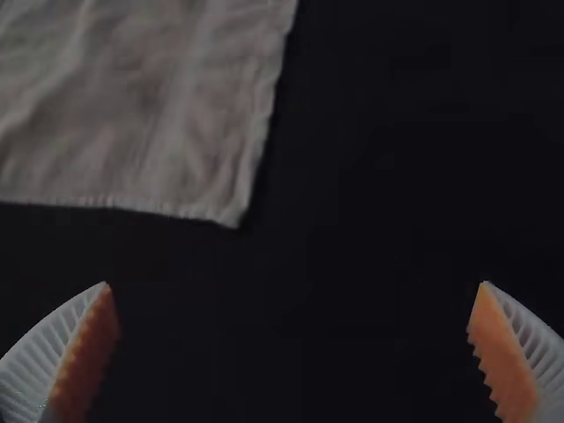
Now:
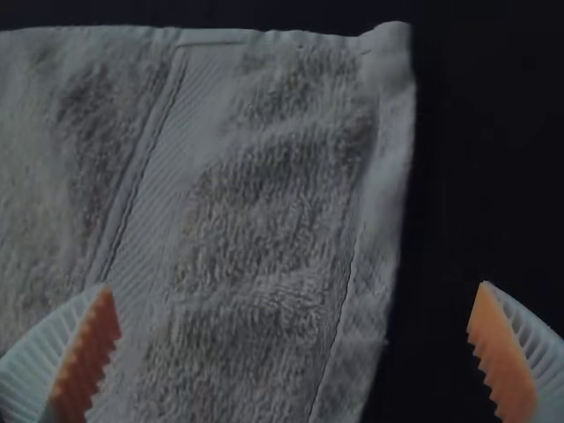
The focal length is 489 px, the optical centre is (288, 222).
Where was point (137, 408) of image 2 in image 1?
[210, 48]
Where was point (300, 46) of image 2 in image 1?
out of view
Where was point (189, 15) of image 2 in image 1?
out of view
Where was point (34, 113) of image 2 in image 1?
out of view
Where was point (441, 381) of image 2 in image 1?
[322, 25]
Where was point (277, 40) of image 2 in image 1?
out of view
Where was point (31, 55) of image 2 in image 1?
out of view
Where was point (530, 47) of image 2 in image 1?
out of view
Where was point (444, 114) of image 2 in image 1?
out of view
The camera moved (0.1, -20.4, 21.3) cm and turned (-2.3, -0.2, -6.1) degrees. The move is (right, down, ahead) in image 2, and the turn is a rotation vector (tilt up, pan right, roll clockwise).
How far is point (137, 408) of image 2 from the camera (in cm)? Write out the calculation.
Match in image 1: (210, 48)
Lens distortion: too large to triangulate
Estimated depth ~ 12.4 cm
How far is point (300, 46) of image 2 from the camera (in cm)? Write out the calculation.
Match in image 1: out of view, so can't triangulate
Estimated depth ~ 16.8 cm
